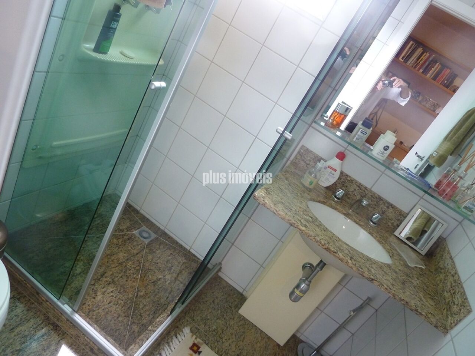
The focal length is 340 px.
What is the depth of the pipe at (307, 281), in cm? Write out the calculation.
Edges: (320, 260), (291, 301)
Physical span ≈ 22.7 cm
Span in the image = √((320 − 291)² + (301 − 260)²) = 50 px
Depth = focal length × physical span / span in the image = 340 × 22.7 / 50 = 154.4 cm
